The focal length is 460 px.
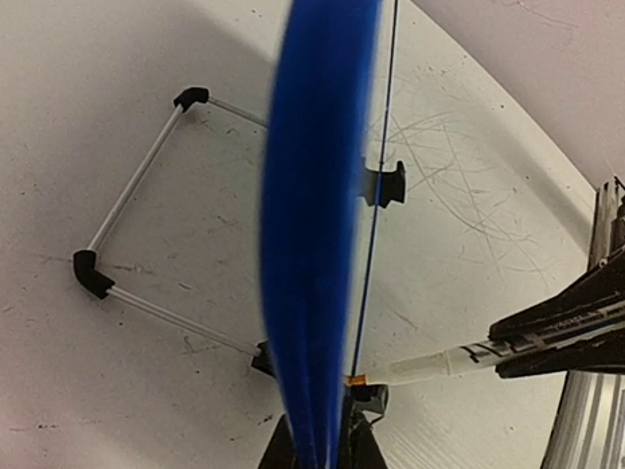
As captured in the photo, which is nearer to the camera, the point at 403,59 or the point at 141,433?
the point at 141,433

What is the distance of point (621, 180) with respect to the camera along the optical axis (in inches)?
23.96

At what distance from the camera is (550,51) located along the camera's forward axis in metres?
0.58

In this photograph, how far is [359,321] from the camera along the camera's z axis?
275 mm

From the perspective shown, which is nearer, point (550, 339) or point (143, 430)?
point (550, 339)

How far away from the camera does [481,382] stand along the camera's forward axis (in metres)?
0.30

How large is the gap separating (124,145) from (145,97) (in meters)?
0.05

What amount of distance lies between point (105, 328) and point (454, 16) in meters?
0.67

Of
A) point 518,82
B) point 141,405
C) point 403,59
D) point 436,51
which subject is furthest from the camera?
point 518,82

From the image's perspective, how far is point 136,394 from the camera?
7.55 inches

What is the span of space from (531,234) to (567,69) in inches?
12.82

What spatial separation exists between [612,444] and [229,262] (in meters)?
0.35

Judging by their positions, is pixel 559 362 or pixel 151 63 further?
pixel 151 63

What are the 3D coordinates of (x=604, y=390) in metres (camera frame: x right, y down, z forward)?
(0.262, 0.148, 0.343)

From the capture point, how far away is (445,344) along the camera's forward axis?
0.980 feet

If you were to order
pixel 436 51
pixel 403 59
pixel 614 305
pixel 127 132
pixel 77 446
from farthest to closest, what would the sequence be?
pixel 436 51, pixel 403 59, pixel 127 132, pixel 77 446, pixel 614 305

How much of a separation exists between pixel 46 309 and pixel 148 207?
82 millimetres

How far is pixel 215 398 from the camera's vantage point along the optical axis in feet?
0.69

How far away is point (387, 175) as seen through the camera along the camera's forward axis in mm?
327

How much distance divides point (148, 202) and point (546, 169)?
497 mm

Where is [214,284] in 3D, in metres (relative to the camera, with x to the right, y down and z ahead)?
(-0.052, 0.027, 0.241)

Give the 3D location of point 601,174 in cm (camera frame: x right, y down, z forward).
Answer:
(45.9, -8.8, 62.4)

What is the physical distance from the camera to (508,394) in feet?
0.99
